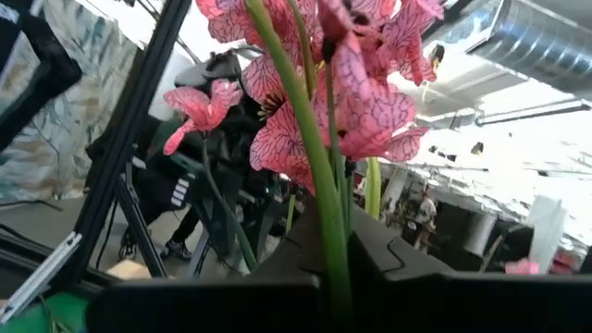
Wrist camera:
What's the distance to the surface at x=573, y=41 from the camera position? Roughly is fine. ~222cm
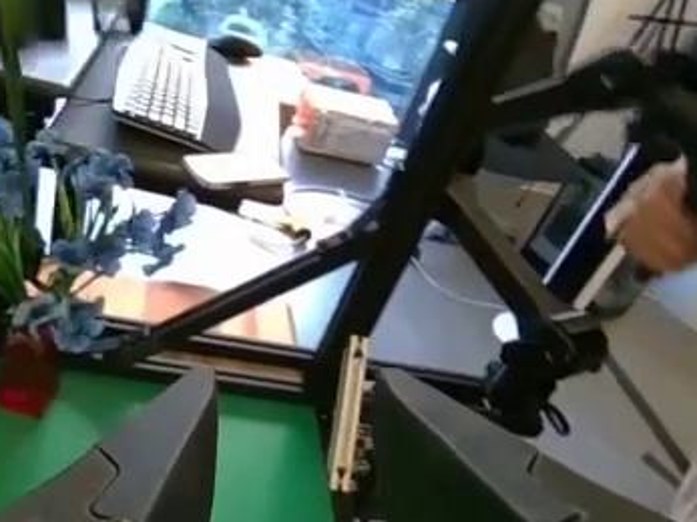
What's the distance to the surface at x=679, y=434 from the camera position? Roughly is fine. ~259cm
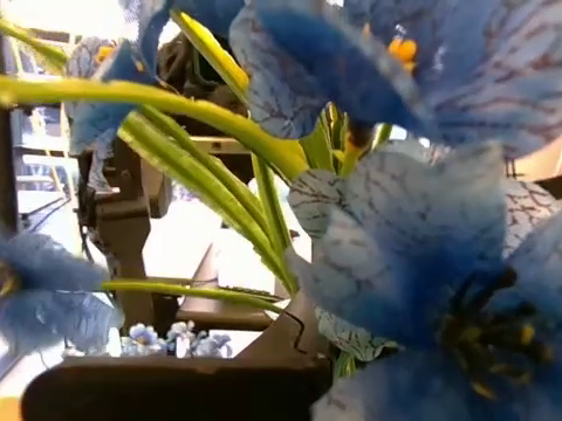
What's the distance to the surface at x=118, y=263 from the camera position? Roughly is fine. ~52cm
